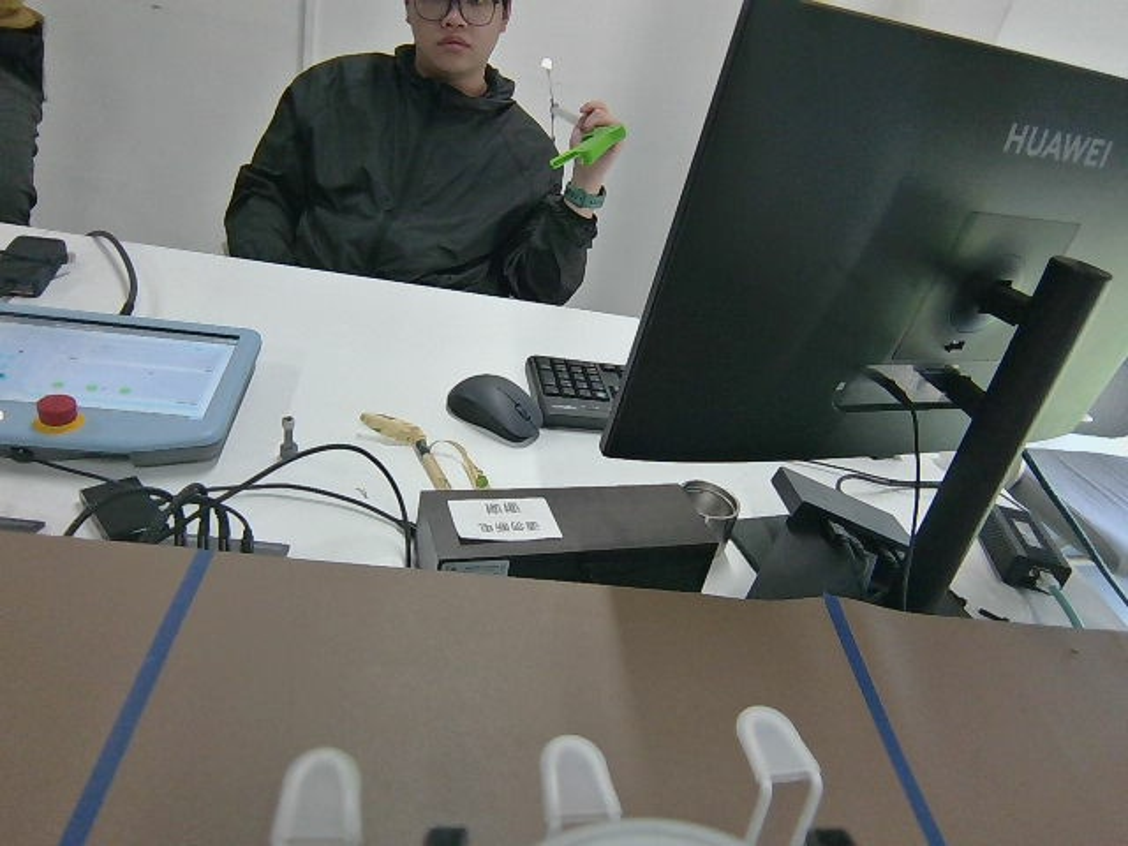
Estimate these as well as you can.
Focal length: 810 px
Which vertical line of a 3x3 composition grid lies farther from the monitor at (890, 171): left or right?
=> Left
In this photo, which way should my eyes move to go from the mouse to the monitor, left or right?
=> Right
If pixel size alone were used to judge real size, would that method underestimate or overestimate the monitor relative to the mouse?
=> Overestimate
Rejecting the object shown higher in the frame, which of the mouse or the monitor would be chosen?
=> The mouse
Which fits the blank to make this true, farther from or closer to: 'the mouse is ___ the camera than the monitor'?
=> Farther from
